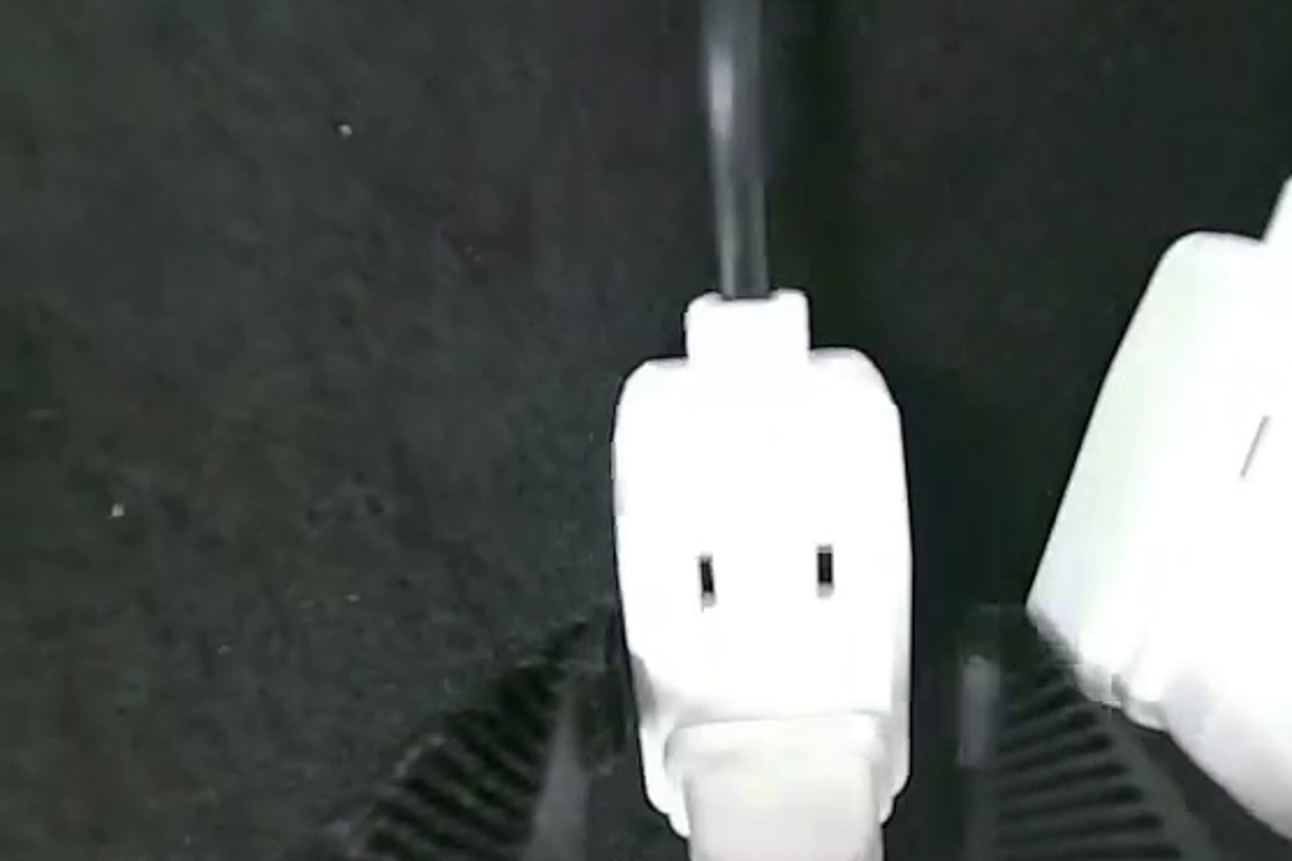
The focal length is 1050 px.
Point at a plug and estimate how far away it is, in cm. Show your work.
Position in the image: (758, 464)
Opposite edges: (635, 688), (906, 674)
Apparent span = sqrt((906 - 635)^2 + (688 - 674)^2) = 271 px
Real span: about 3.1 cm
Depth = focal length * real span / apparent span = 1050 * 3.1 / 271 = 12.0 cm
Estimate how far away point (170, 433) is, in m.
0.122
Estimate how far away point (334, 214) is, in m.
0.114
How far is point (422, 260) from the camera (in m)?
0.116
